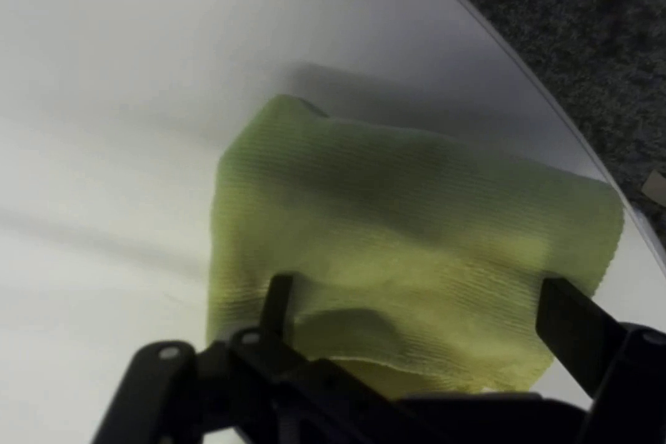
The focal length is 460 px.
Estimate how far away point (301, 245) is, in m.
0.147
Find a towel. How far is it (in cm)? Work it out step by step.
Pixel: (421, 227)
Opposite edges: (213, 207), (536, 301)
Span in pixels = √((536 - 213)² + (301 - 207)²) = 336 px
Real span ≈ 11.1 cm
Depth = focal length · real span / span in pixels = 460 · 11.1 / 336 = 15.2 cm
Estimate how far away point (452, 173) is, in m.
0.146
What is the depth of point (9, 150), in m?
0.171
